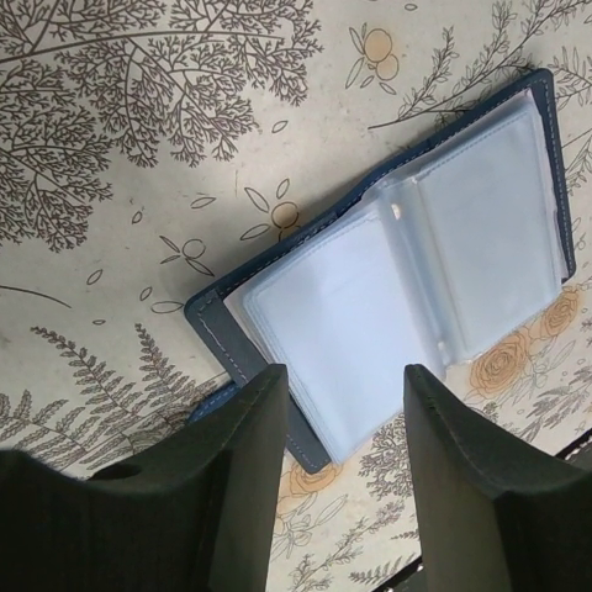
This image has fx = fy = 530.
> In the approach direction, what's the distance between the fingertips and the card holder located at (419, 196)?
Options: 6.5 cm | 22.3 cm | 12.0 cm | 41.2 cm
6.5 cm
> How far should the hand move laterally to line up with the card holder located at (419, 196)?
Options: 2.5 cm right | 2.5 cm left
2.5 cm right
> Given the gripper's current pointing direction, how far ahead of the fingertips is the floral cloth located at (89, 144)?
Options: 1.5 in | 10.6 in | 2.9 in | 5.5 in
1.5 in
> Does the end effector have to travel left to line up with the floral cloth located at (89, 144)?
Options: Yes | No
Yes
